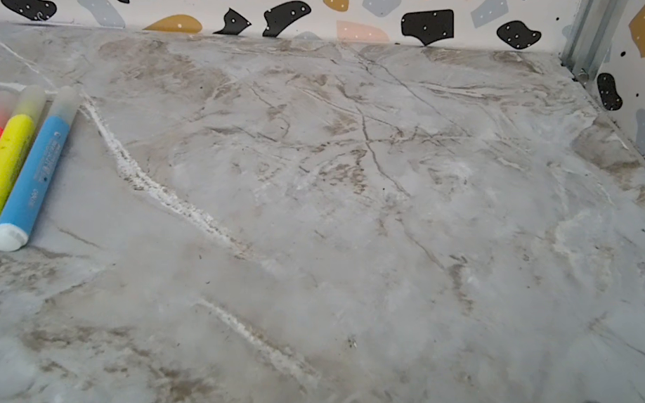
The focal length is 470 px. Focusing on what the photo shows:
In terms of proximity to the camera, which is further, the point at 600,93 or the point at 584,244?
the point at 600,93

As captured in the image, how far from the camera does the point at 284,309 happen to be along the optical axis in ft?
0.773

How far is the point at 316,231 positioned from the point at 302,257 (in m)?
0.020

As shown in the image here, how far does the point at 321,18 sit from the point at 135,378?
1.214ft

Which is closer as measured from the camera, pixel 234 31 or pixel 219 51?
pixel 219 51

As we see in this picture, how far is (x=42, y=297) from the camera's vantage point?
23.4cm

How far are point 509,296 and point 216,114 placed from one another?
22.8 centimetres

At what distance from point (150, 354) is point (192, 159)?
0.128 meters

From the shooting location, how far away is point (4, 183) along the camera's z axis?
0.880 feet

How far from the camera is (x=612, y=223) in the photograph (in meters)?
0.290

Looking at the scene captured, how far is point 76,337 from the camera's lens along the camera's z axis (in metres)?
0.221

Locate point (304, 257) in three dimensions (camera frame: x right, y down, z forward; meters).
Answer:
(-0.009, 0.027, 0.259)

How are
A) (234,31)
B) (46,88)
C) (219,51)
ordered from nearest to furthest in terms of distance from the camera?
(46,88), (219,51), (234,31)

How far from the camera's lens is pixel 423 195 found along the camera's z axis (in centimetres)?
29.9

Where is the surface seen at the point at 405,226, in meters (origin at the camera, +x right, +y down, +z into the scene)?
(0.049, 0.012, 0.278)

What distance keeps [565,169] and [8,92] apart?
40.6 cm

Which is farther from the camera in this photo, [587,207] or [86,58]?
[86,58]

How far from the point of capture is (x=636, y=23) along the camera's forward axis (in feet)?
1.400

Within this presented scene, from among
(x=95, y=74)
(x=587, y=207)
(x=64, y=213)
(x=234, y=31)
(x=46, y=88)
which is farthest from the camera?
(x=234, y=31)

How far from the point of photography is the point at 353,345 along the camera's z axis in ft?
0.734

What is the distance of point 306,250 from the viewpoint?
0.262 m

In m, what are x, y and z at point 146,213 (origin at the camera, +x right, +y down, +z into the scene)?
(-0.099, 0.005, 0.274)

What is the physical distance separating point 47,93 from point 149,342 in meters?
0.222
